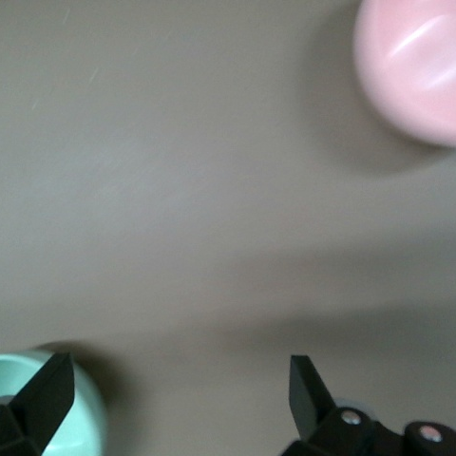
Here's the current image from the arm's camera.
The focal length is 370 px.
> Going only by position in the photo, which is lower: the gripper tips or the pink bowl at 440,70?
The gripper tips
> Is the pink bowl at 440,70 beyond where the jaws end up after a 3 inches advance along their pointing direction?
Yes
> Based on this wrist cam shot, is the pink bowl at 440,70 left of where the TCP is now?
No
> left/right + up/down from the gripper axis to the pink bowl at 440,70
7.2 inches right; 6.4 inches up
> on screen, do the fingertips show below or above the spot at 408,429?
Above
